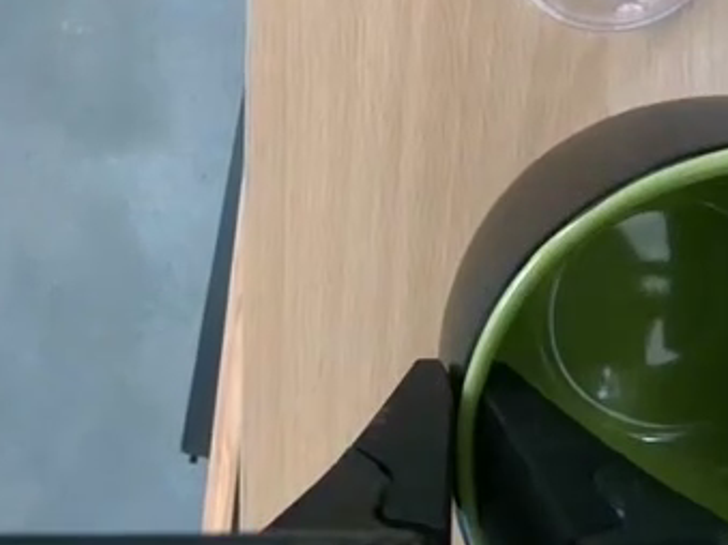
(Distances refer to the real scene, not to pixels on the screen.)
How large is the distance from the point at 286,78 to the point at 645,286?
140 millimetres

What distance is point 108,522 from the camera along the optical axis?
128.3 centimetres

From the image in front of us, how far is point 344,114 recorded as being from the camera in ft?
0.763

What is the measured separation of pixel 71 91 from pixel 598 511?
141.1cm

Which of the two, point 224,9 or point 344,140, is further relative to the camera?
point 224,9

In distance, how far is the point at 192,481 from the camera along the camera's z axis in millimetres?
1243

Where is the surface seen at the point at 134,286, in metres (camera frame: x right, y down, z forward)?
(-0.409, 0.025, 1.270)

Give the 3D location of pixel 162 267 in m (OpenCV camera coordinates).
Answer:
(-0.355, -0.010, 1.255)

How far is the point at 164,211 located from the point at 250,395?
107.6cm

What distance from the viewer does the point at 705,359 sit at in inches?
5.96

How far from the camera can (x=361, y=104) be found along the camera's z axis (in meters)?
0.232

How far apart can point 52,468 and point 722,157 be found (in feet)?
4.687

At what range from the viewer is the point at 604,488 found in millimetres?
65

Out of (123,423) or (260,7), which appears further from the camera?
(123,423)

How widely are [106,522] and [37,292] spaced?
17.29 inches

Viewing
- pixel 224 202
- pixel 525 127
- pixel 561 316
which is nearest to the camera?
pixel 561 316

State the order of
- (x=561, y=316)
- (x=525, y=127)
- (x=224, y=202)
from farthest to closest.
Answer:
(x=224, y=202), (x=525, y=127), (x=561, y=316)

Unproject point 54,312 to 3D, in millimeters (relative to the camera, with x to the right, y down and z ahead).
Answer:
(-567, 73, 1311)

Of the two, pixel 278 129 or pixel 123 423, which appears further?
pixel 123 423

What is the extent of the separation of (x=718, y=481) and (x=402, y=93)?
149 millimetres

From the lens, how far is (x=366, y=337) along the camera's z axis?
0.228 m

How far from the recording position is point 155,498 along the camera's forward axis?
4.133 feet

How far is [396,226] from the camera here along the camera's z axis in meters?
0.228
